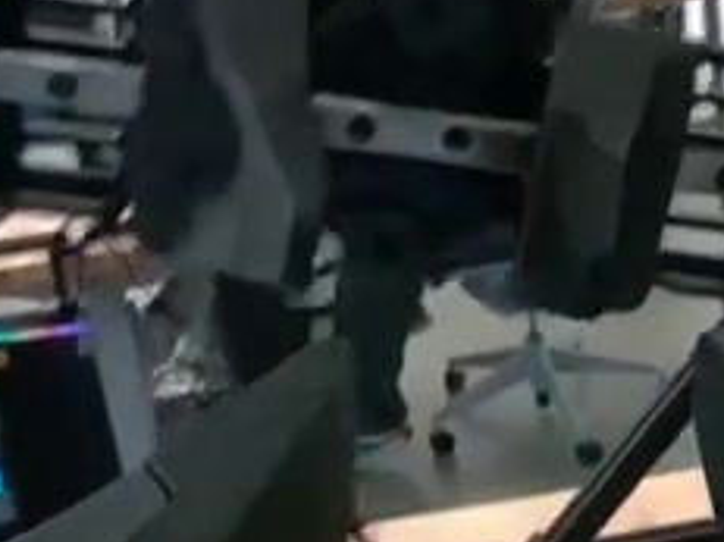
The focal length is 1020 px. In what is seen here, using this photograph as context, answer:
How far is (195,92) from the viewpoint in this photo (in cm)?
18.4

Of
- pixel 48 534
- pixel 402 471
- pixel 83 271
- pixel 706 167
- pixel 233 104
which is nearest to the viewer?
pixel 48 534

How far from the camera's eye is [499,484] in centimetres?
254.7

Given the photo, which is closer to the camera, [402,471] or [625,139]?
[625,139]

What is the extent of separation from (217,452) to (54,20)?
0.146 meters

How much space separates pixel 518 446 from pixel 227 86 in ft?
8.635

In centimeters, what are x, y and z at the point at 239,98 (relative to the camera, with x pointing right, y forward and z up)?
(-2.1, 17.9, 3.0)

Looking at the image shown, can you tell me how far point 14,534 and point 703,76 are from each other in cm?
262.4

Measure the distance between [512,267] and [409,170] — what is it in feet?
0.102

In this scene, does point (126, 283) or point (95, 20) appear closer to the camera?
point (95, 20)

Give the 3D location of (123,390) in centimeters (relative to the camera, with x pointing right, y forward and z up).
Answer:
(-52.9, 234.0, -26.3)

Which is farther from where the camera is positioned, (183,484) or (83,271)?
(83,271)

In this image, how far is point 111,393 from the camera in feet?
7.667

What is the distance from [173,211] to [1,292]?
2.090 m

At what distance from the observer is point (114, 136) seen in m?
0.207

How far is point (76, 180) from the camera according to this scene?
21.0 centimetres

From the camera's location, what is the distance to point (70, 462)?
246.3 centimetres

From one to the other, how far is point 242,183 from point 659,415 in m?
0.527

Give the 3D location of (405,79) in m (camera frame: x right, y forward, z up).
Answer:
(0.010, 0.215, 0.041)

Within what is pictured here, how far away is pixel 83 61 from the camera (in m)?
0.203

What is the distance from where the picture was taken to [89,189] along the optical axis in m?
0.211

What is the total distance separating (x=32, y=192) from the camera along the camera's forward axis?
21.1 cm

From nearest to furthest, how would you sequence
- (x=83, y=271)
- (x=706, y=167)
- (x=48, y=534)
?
(x=48, y=534) < (x=706, y=167) < (x=83, y=271)
